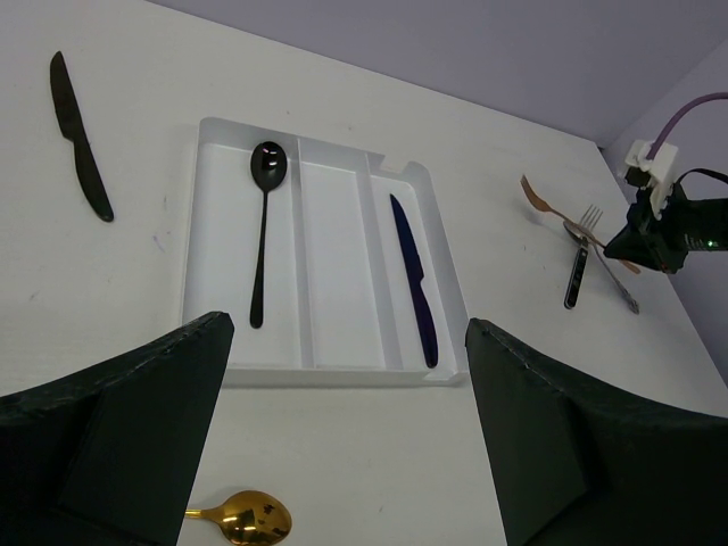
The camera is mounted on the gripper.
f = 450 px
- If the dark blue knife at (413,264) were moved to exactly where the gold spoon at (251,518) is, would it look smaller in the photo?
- no
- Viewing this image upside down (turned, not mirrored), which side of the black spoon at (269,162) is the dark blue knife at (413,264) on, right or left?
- left
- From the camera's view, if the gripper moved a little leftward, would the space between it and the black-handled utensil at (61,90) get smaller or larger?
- smaller
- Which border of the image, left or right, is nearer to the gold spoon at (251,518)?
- left
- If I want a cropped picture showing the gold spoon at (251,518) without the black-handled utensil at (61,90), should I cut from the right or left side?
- left
